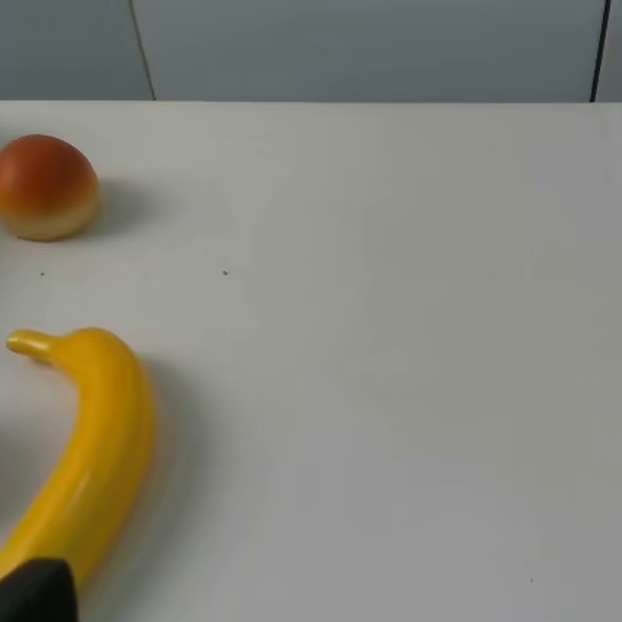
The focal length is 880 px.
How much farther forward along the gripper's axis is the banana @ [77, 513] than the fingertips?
0.235 meters
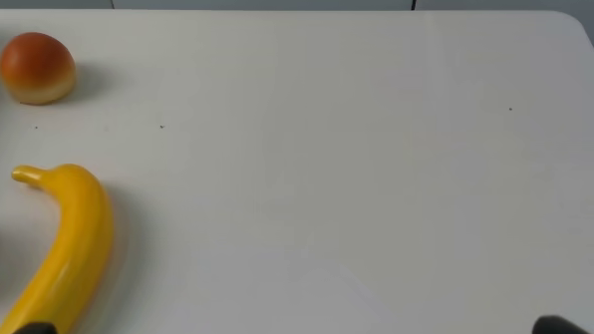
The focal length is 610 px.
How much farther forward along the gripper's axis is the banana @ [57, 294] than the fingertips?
0.234 meters
